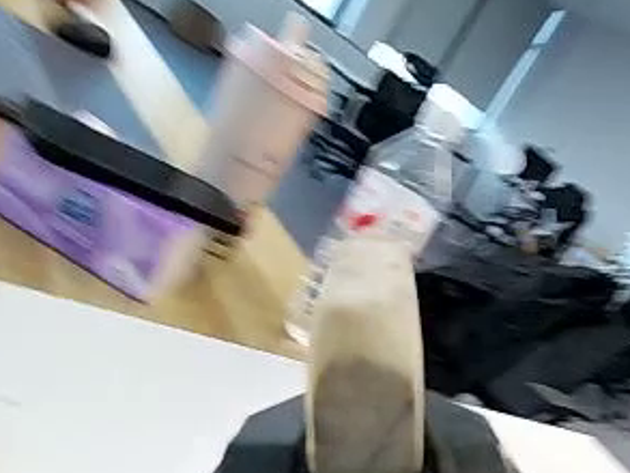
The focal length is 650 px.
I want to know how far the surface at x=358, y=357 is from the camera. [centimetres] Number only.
6.4

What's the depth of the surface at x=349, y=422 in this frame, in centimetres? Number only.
6.5

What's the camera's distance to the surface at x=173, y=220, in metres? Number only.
0.475

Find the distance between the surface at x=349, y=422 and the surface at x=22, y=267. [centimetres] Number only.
41.0

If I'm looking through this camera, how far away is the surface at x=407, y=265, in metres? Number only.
0.078

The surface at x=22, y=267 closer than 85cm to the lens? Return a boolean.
True

